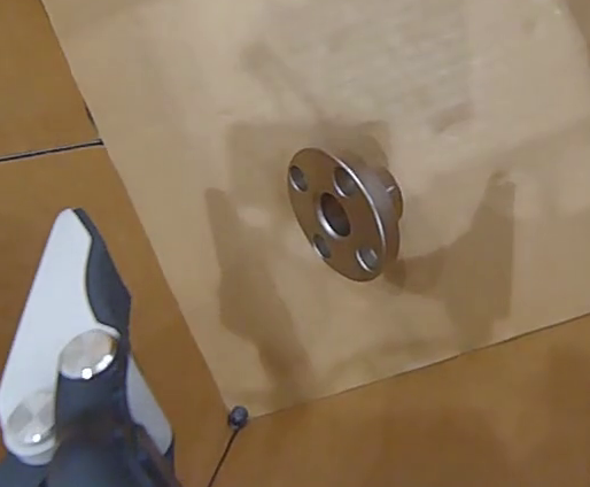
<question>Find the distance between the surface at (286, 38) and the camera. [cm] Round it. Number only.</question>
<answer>22</answer>
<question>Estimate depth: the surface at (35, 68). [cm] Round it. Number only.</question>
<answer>22</answer>
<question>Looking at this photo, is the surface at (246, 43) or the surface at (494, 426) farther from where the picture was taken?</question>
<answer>surface at (246, 43)</answer>
